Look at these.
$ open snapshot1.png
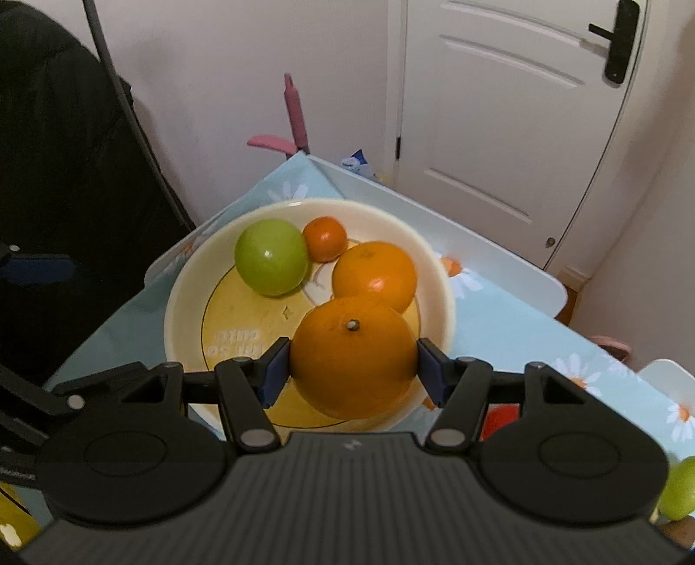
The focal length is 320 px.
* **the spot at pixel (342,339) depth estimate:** 12 cm
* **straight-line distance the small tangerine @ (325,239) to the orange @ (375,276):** 6 cm
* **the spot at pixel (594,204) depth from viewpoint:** 87 cm
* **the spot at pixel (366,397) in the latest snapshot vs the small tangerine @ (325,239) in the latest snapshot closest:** the spot at pixel (366,397) in the latest snapshot
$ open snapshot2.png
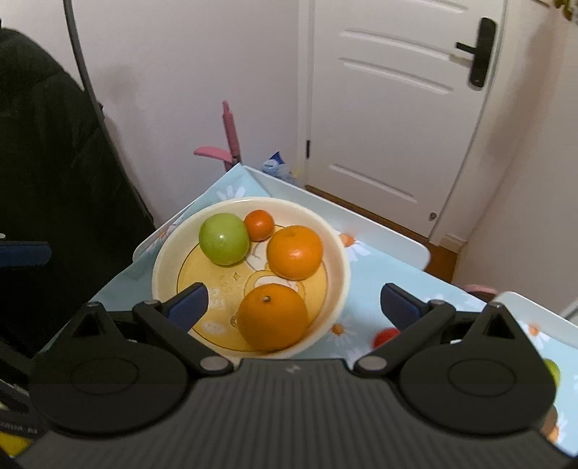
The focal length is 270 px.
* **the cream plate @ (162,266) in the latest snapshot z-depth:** 26 cm
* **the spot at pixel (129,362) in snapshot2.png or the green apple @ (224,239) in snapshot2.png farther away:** the green apple @ (224,239) in snapshot2.png
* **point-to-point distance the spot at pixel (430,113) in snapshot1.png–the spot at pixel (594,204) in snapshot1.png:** 69 cm
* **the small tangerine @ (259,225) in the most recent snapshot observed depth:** 31 cm
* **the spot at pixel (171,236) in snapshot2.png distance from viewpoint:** 29 cm
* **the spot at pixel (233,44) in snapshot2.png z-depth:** 77 cm
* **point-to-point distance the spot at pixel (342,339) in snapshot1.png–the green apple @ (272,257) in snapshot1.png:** 11 cm
